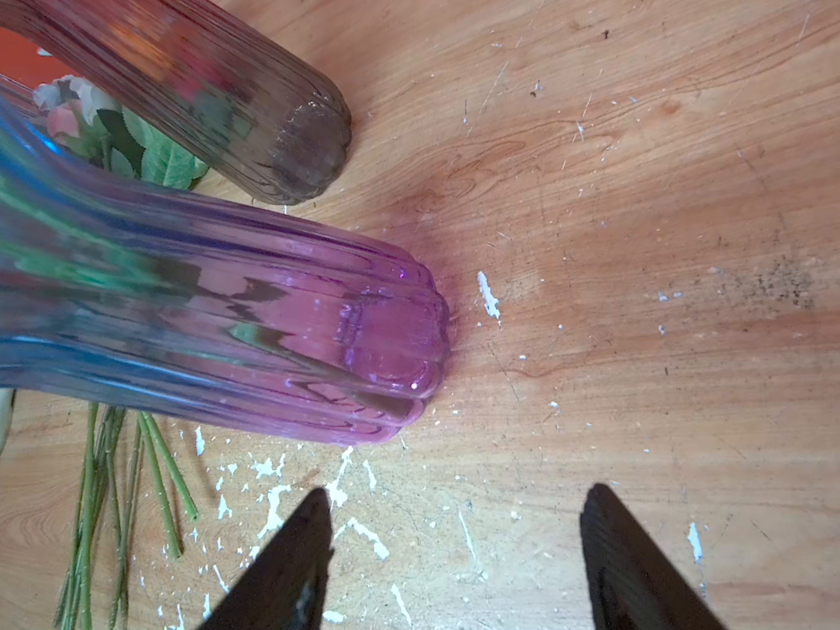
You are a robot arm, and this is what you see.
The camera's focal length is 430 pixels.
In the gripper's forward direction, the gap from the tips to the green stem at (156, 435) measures 195 millimeters.
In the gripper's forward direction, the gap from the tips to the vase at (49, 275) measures 29 millimeters.
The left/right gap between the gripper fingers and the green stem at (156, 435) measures 245 millimeters left.
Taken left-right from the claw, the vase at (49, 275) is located 96 millimeters left.
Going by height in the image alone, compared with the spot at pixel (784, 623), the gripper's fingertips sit higher.
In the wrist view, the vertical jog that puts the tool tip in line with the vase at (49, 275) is 39 millimeters up.
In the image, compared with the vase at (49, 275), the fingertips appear lower.
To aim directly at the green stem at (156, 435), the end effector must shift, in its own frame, down.
